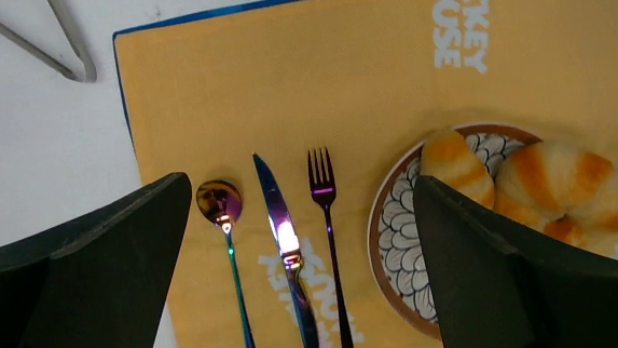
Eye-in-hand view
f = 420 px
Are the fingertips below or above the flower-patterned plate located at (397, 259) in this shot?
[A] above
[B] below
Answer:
[A] above
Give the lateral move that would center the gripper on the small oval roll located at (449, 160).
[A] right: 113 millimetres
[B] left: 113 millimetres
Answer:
[A] right: 113 millimetres
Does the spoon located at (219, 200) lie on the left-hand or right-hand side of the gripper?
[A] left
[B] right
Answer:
[A] left
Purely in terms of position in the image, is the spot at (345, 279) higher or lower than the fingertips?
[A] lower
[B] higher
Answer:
[A] lower
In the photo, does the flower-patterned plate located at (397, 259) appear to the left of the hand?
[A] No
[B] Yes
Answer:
[A] No
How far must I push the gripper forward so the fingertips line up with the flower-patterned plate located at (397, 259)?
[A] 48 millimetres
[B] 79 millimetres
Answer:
[B] 79 millimetres
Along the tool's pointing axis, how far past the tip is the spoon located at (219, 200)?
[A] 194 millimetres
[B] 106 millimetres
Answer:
[B] 106 millimetres
